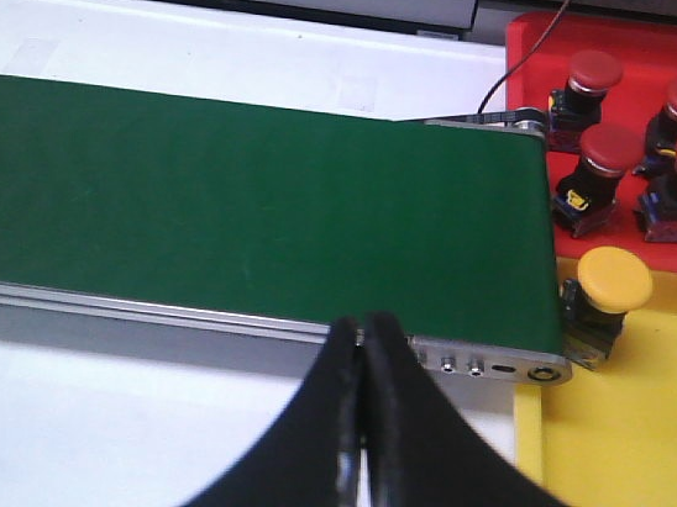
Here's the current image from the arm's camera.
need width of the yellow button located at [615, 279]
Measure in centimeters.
I'd put it at 3.7 centimeters.
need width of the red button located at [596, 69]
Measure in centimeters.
I'd put it at 3.5 centimeters.
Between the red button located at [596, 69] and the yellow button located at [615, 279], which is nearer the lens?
The yellow button is closest.
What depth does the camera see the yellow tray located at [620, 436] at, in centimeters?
34.1 centimeters, roughly.
